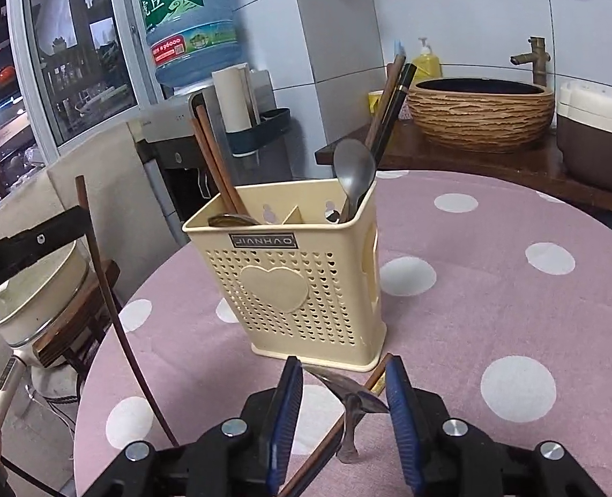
Camera distance of point (84, 350), in mm?

about 542 mm

Camera distance of point (210, 15), in mm?

about 697 mm

Camera distance of point (582, 312), in mm?

about 252 mm

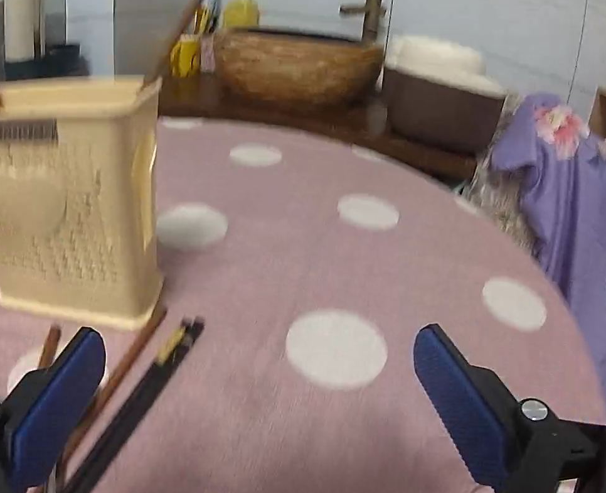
Camera distance of point (55, 384), in mm?

about 71 mm

Camera distance of point (56, 373), in mm?

about 74 mm

Camera distance of point (315, 205), in mm?

about 425 mm

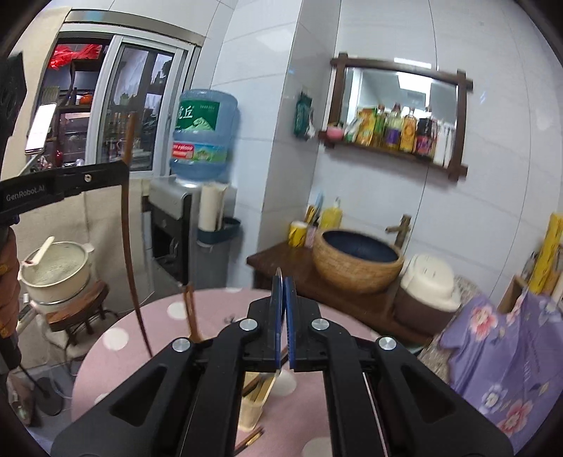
Camera distance of point (108, 157), in mm?

about 715 mm

Camera distance of point (361, 111), in mm?

about 895 mm

Camera distance of point (125, 354), in mm?

about 318 mm

